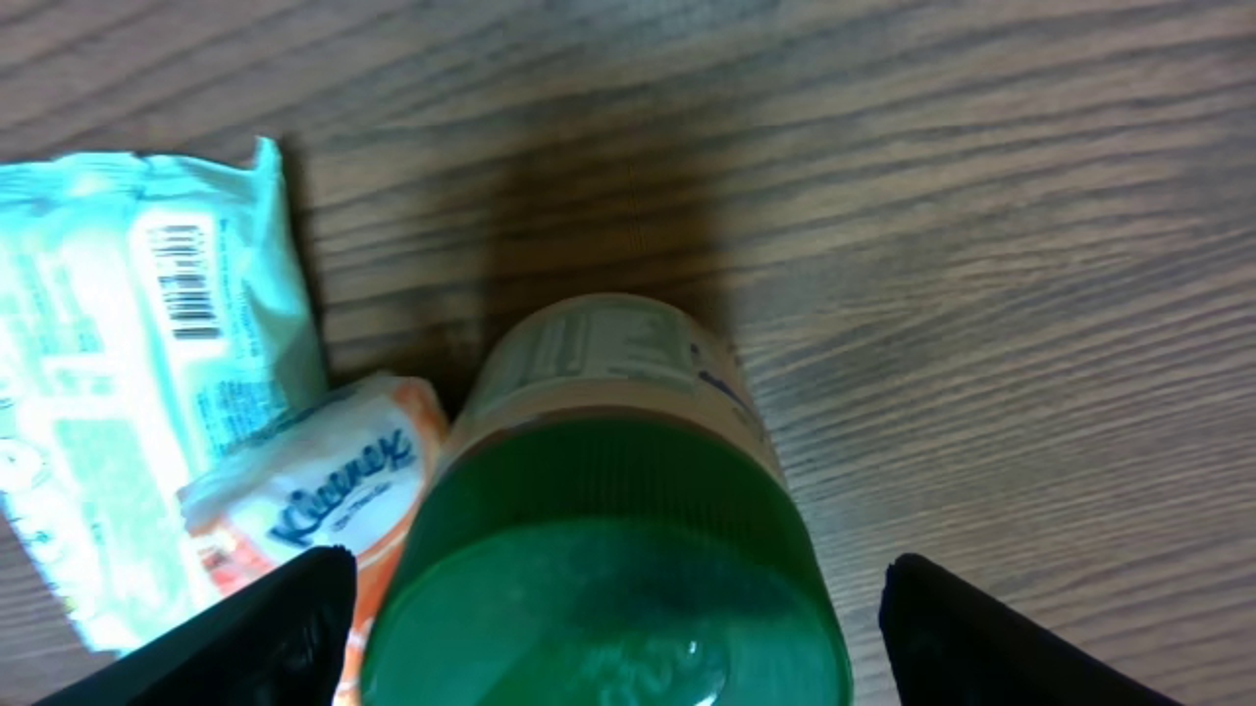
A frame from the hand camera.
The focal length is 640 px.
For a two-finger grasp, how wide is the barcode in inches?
It's about 0.4 inches across.

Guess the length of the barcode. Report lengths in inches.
It comes to about 0.9 inches.

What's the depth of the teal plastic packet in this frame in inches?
Looks like 5.2 inches.

